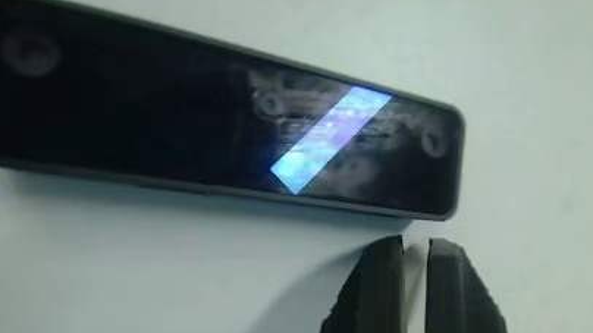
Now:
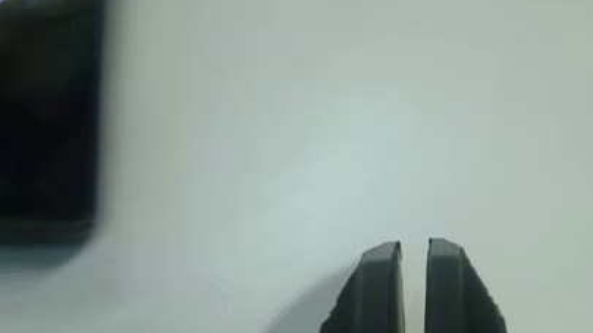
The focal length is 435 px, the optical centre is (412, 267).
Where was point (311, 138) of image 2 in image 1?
out of view
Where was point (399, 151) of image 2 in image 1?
out of view
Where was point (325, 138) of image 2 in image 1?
out of view
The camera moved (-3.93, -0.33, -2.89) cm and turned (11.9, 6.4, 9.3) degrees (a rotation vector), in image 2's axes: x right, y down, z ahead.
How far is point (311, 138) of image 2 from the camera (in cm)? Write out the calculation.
In image 1: out of view, so can't triangulate
Depth by eye ≈ 11.9 cm
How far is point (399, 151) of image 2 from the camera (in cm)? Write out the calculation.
In image 1: out of view, so can't triangulate
Depth by eye ≈ 13.5 cm
